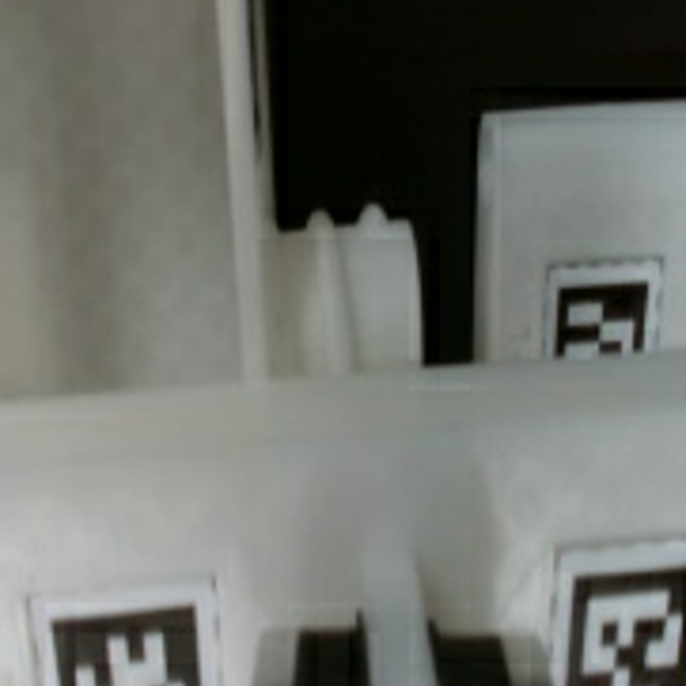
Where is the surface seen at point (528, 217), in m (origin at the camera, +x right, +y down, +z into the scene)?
(0.039, -0.015, 0.124)

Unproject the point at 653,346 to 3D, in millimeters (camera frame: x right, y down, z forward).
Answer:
(68, 0, 130)

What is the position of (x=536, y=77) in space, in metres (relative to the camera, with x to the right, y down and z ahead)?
(0.042, -0.033, 0.131)

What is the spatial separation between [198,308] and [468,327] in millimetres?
62

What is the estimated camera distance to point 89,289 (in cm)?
13.2

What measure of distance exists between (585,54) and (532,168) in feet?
0.07

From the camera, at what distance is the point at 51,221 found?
0.13 metres

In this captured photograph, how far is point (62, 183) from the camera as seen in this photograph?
128 mm

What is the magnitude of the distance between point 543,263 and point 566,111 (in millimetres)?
18

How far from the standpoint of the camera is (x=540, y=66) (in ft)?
0.43

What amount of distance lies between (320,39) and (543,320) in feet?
0.19

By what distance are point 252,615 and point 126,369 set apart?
7.1 centimetres

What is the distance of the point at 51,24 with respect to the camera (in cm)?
12.2

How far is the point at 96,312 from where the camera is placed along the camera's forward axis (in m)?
0.13

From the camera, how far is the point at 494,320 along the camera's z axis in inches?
5.01

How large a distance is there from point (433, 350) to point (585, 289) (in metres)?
0.03

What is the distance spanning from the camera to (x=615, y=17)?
0.425 ft

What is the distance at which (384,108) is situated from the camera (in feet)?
0.42
